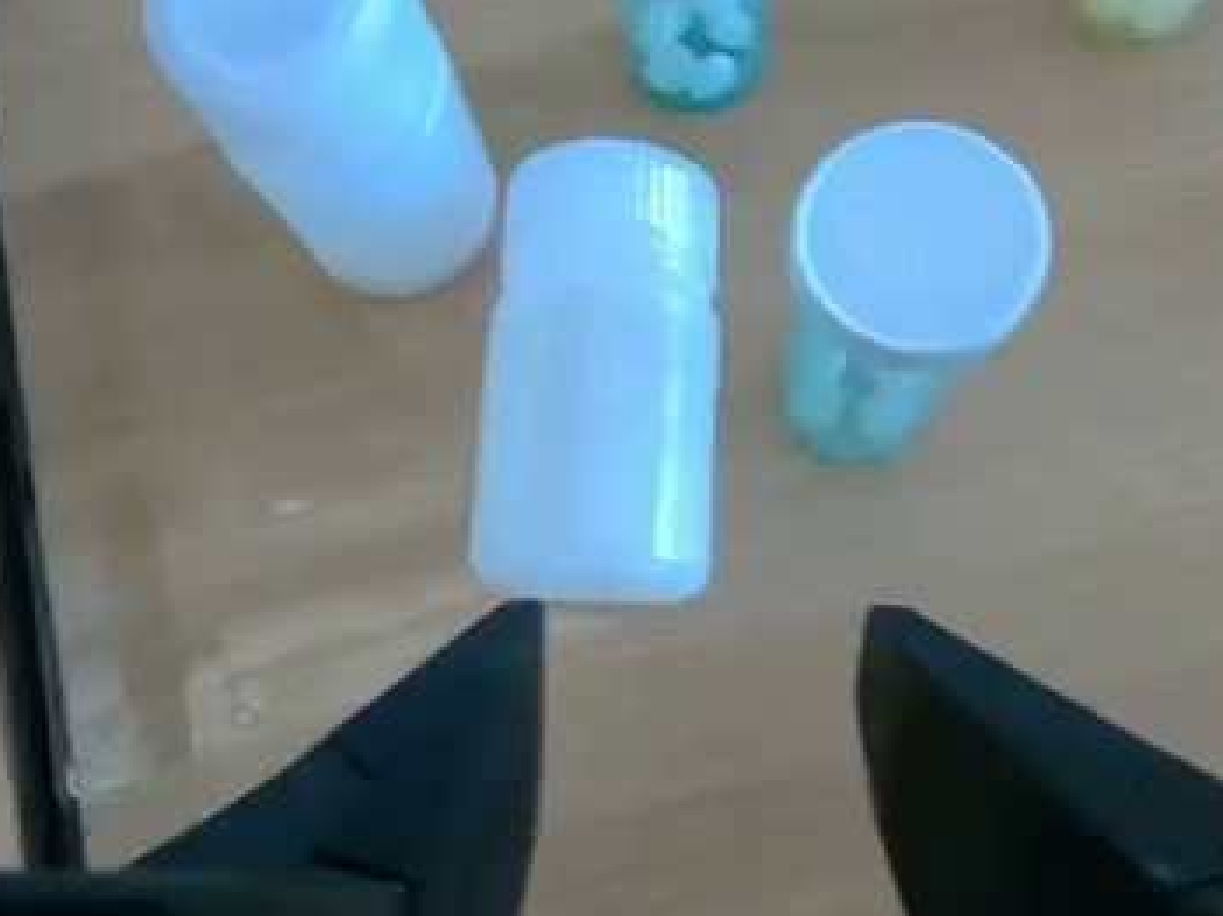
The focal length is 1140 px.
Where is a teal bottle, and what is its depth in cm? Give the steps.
Pixel: (910, 284)
Edge pixels: (791, 288), (1036, 300)
Apparent size = √((1036 − 791)² + (300 − 288)²) = 245 px
True size ≈ 2.5 cm
Depth = focal length × true size ÷ apparent size = 1140 × 2.5 ÷ 245 = 11.6 cm
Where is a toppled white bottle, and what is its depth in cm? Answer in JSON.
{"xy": [595, 372], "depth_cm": 14.7}
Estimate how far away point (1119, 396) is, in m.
0.172
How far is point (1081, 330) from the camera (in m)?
0.175
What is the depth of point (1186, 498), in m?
0.168
